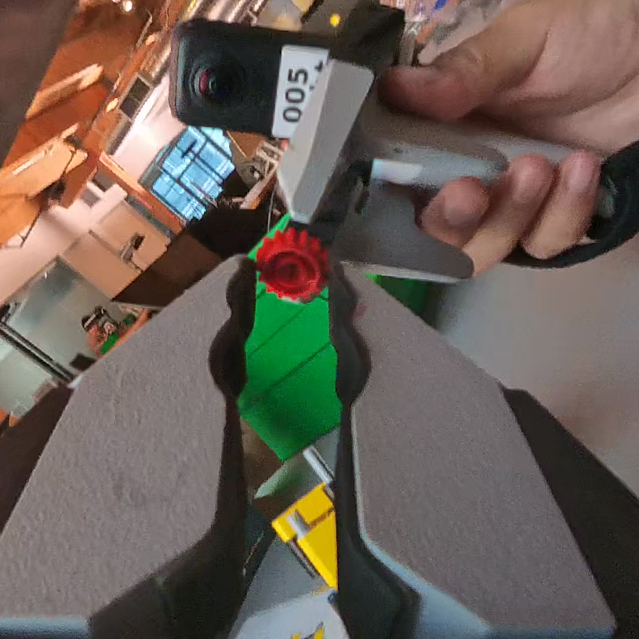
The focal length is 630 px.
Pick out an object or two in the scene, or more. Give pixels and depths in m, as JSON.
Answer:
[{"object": "small red gear", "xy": [291, 265], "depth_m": 0.140}]

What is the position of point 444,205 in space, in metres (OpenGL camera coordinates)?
(0.042, 0.039, -0.220)

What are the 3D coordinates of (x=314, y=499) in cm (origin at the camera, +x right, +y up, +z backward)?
(-0.2, -6.5, -22.7)

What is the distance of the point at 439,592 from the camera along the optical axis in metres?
0.07

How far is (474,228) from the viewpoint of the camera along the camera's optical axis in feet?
0.74

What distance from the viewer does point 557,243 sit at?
0.760ft

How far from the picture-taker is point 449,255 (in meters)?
0.21

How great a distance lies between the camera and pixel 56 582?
6.6cm

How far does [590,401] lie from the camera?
0.24 m

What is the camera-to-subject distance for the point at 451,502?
7.7cm

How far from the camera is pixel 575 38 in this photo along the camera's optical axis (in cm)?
22.1
